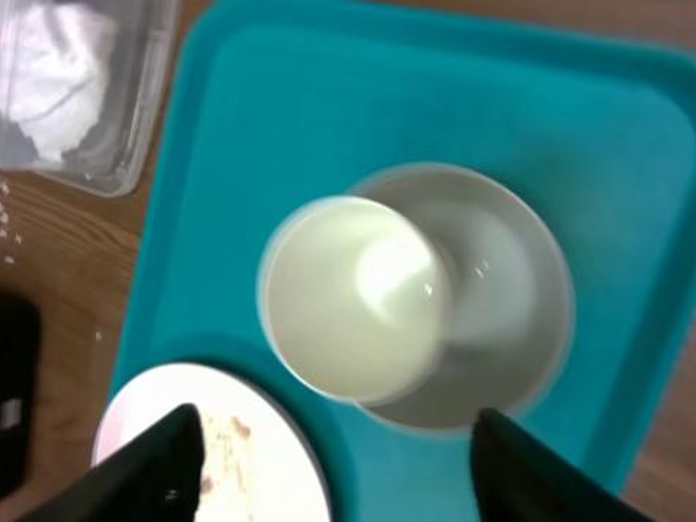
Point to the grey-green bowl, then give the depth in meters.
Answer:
(505,326), 0.237 meters

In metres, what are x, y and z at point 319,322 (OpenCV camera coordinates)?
(-0.011, 0.024, 0.183)

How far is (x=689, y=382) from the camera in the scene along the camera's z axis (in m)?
0.216

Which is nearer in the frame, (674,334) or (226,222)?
(674,334)

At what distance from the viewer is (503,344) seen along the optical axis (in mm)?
237

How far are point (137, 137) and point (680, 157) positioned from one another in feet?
1.033

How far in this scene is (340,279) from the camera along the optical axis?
178 mm

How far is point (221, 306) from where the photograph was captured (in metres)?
0.304

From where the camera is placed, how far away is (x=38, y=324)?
36.9 cm

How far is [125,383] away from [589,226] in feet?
1.022

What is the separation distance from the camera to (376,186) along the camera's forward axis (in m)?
0.255

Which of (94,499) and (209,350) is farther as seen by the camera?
(209,350)

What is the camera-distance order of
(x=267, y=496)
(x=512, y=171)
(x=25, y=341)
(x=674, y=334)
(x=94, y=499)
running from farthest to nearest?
(x=25, y=341) > (x=267, y=496) > (x=512, y=171) > (x=674, y=334) > (x=94, y=499)

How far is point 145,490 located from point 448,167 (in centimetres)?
21.2

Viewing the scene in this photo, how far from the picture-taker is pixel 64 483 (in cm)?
36.9

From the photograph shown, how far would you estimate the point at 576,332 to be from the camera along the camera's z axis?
0.756ft

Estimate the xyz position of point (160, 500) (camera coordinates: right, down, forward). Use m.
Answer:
(-0.030, 0.039, 0.074)

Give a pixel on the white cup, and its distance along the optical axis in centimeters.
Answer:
(351, 296), 17.7 centimeters

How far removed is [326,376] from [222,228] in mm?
155
